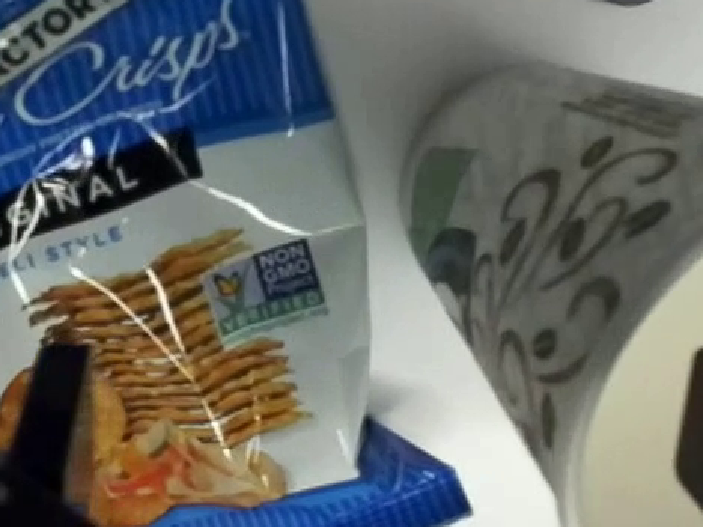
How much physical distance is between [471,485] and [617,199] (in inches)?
5.61

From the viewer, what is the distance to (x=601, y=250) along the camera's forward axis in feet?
0.559

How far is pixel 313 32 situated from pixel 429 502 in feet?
0.369

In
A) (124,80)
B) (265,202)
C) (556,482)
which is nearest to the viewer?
(556,482)

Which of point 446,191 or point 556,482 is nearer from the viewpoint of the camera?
point 556,482

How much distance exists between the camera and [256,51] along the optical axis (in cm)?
22.1

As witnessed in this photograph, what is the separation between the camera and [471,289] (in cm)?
20.9

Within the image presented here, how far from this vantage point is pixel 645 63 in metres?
0.267

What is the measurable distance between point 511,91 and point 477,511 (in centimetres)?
12.2

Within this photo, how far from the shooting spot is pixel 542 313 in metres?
0.177

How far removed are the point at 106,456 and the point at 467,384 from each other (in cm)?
9.4

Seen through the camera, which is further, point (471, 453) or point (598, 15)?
point (471, 453)

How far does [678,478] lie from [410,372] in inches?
4.54

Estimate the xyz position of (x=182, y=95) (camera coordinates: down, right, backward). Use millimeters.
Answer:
(-34, -34, -222)

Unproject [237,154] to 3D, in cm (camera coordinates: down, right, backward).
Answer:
(-2.3, -2.4, -22.9)

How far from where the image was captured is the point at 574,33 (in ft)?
0.850

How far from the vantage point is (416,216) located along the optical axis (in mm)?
248

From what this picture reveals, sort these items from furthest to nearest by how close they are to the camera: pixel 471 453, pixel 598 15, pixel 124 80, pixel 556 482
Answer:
pixel 471 453 > pixel 598 15 > pixel 124 80 > pixel 556 482

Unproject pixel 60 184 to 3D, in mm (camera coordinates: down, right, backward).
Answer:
(-16, -59, -219)

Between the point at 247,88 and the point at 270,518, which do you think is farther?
the point at 270,518

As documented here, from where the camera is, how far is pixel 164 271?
231 mm

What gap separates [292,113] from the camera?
227mm

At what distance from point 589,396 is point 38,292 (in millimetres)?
121
